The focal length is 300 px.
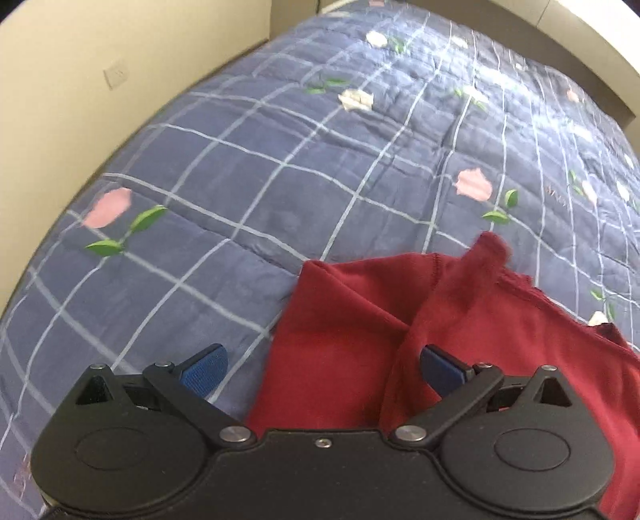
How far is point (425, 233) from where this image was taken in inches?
9.10

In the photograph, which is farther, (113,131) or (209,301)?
(113,131)

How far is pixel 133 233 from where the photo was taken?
7.63 inches

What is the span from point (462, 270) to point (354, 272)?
0.071 metres

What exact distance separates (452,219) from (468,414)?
208mm

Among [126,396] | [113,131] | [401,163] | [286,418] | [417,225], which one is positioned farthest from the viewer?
[113,131]

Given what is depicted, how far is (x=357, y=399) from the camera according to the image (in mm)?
158

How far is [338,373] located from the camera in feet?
0.538

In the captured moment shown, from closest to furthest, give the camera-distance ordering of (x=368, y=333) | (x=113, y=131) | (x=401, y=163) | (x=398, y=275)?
(x=368, y=333) < (x=398, y=275) < (x=401, y=163) < (x=113, y=131)

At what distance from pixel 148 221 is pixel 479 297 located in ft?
0.791

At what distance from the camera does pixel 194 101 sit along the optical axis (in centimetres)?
26.8

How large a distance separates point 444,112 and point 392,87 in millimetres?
73

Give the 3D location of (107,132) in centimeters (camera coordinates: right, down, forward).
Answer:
(-74.7, -49.7, 74.2)

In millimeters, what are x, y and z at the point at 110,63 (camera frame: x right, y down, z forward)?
(-678, -676, 580)

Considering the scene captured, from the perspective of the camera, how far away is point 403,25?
0.460 m

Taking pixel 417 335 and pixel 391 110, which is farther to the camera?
pixel 391 110

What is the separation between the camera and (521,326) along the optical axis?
196mm

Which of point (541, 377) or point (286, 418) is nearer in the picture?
point (541, 377)

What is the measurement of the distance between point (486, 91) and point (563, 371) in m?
0.451

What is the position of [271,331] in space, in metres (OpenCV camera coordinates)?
(-0.033, 0.034, 0.184)

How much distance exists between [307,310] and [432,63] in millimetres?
475

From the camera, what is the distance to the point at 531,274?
0.238 metres

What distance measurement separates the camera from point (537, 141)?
35.2cm
